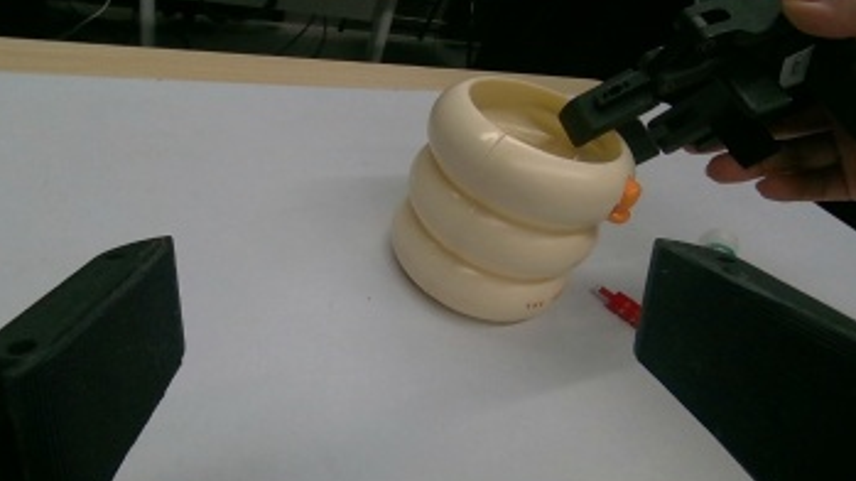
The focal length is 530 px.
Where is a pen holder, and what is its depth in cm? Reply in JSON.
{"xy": [513, 192], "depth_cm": 22.9}
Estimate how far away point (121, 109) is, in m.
0.342
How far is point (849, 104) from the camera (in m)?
0.232
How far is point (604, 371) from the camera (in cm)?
27.9
